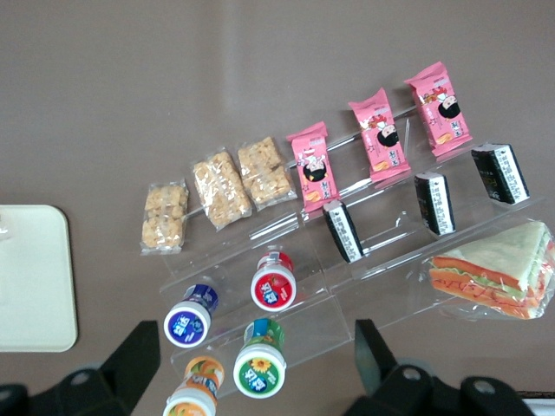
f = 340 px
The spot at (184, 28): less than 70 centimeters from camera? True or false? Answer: true
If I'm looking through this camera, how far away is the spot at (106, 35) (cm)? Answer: 52.7
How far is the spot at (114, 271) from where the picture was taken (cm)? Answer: 58.5
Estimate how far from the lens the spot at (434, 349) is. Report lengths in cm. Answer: 59.1
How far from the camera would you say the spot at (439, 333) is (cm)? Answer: 58.7
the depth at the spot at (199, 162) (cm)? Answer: 53.8
